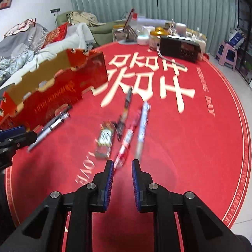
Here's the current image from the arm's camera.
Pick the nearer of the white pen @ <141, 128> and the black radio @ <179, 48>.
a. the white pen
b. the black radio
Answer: a
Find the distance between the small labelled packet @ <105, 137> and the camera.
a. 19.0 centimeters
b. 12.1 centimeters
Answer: a
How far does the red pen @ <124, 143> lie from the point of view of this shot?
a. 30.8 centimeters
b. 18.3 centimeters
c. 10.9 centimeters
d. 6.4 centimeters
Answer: b
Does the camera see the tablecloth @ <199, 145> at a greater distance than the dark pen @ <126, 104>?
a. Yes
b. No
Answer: b
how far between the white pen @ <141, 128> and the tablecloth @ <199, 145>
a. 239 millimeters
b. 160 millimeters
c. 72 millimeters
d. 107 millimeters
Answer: d
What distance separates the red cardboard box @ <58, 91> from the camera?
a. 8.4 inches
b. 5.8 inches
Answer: a
